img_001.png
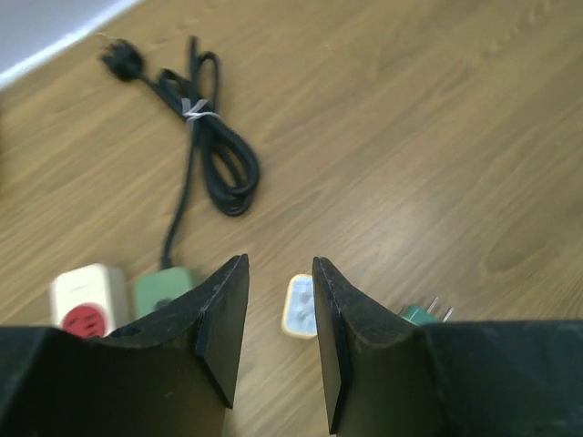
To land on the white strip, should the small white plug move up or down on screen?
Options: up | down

up

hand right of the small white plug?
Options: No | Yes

Yes

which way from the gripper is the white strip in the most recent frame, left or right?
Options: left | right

left

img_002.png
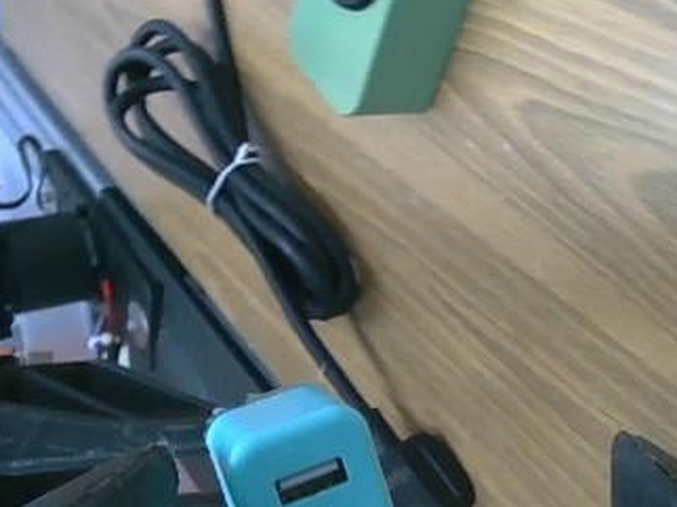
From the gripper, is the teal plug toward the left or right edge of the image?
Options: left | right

left

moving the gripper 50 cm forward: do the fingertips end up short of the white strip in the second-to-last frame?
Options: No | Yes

No

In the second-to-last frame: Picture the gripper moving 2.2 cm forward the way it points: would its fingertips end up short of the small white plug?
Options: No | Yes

Yes

